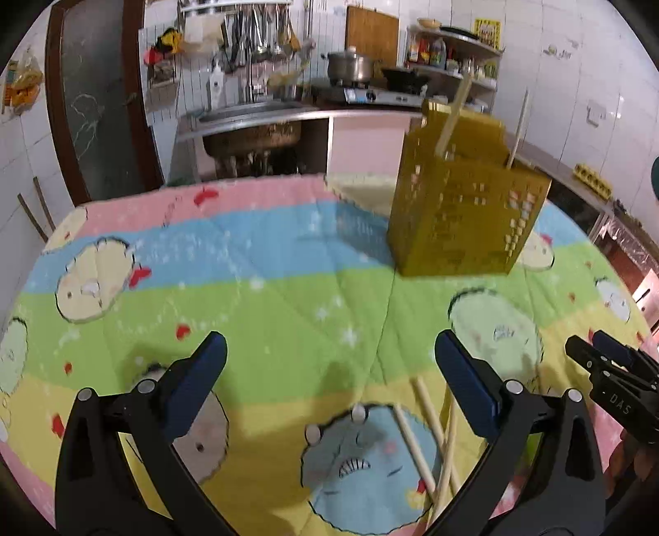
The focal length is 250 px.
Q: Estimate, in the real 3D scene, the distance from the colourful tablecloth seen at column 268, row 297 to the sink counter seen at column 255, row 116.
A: 0.865 m.
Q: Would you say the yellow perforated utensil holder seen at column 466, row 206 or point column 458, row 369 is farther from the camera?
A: The yellow perforated utensil holder seen at column 466, row 206.
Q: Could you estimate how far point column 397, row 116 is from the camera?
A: 1.130 m.
